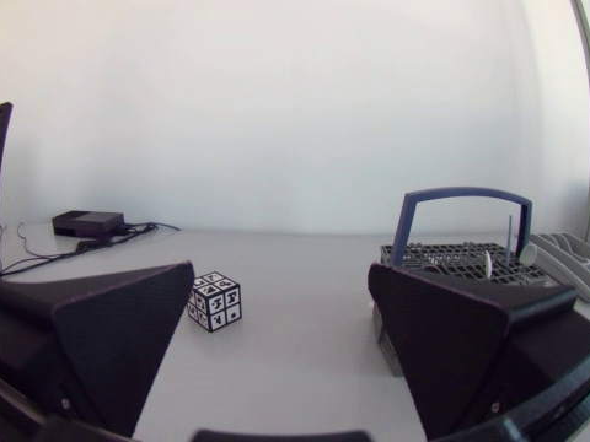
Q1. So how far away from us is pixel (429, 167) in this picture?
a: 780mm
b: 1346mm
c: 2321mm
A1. a

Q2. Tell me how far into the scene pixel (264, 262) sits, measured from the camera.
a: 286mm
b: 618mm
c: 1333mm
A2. b

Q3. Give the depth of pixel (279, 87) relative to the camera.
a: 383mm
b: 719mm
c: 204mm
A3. b

